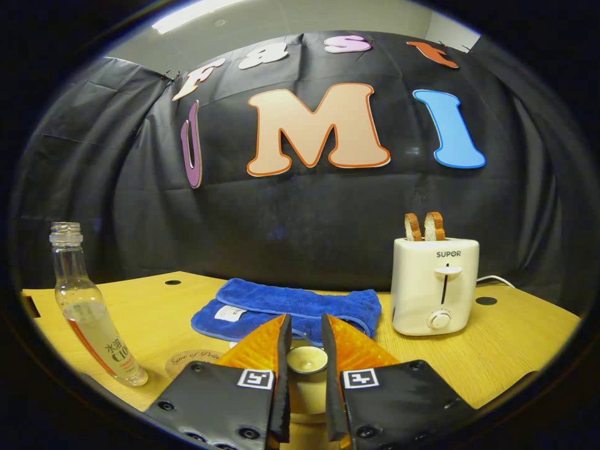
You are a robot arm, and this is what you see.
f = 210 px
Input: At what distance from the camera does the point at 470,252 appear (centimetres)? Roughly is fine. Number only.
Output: 19
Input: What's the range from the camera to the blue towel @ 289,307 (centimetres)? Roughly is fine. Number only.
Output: 33
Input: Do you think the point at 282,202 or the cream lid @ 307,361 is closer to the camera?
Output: cream lid @ 307,361
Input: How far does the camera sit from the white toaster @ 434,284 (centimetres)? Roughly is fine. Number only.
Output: 21
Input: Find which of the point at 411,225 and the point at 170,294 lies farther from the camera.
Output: point at 170,294
